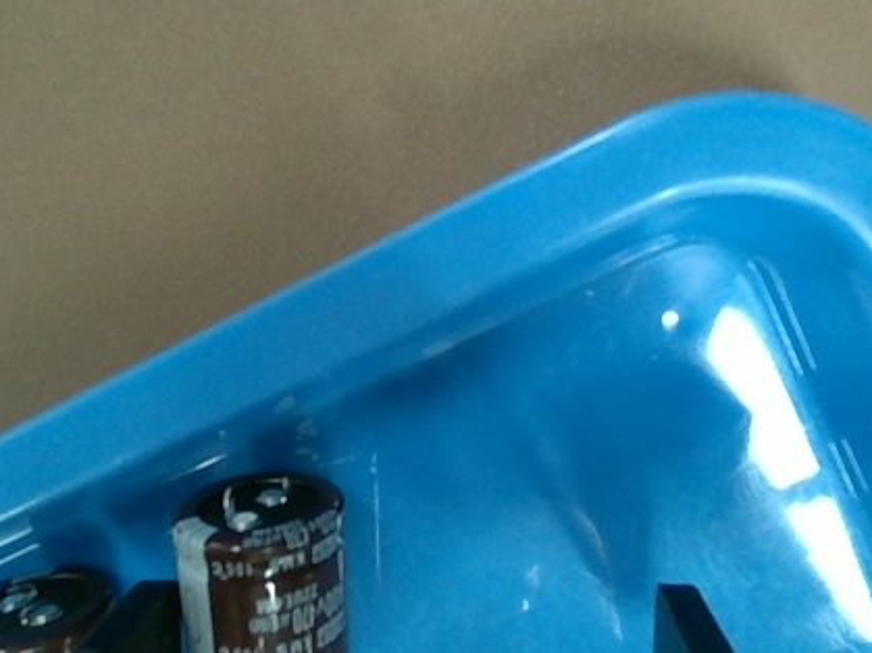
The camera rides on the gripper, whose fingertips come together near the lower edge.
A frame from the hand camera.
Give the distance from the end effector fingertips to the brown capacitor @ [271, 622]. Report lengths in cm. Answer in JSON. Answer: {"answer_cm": 3.9}
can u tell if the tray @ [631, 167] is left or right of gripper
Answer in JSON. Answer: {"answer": "right"}
